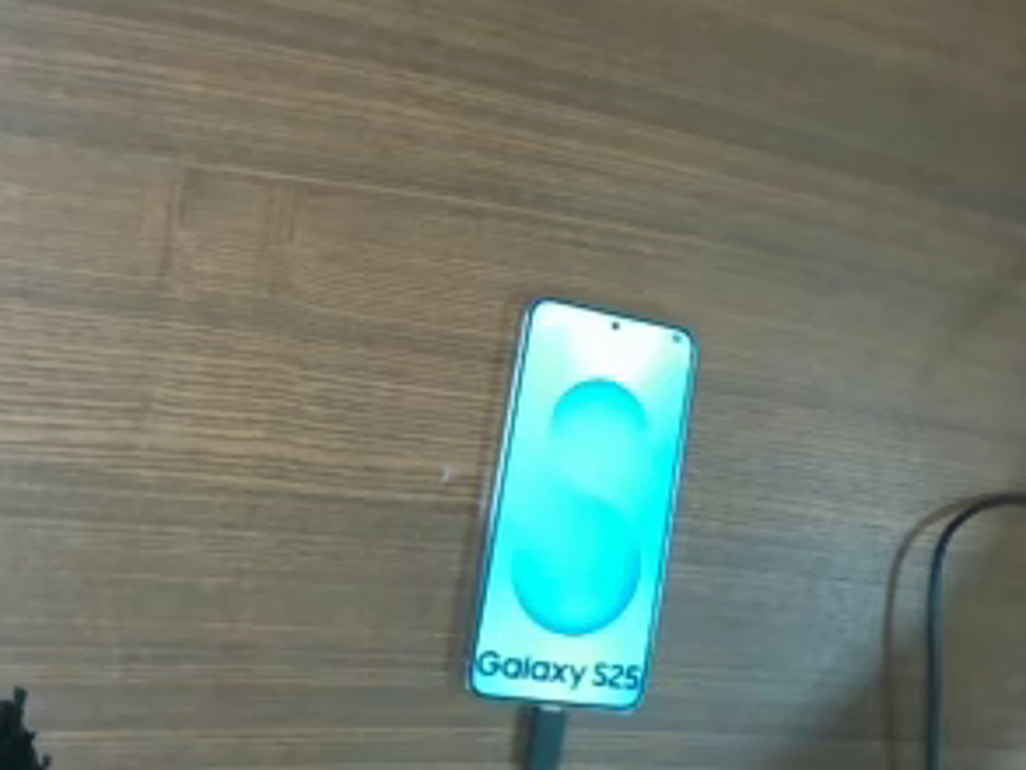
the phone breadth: 0.069m.
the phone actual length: 0.142m.
